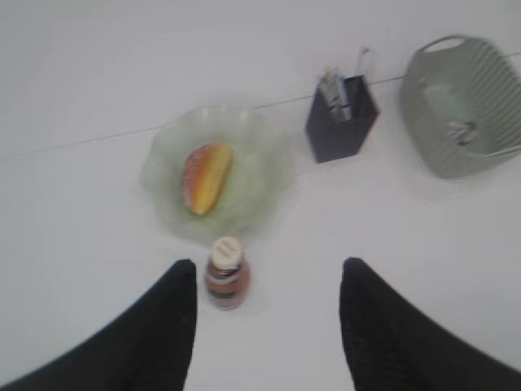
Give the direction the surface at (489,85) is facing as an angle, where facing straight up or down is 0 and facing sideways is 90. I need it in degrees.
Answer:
81
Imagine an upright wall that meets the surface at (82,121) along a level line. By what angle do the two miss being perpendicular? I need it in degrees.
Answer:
0
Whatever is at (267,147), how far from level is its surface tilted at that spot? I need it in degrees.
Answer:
45
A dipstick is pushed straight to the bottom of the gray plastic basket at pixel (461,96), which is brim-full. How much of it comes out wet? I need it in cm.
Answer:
6.9
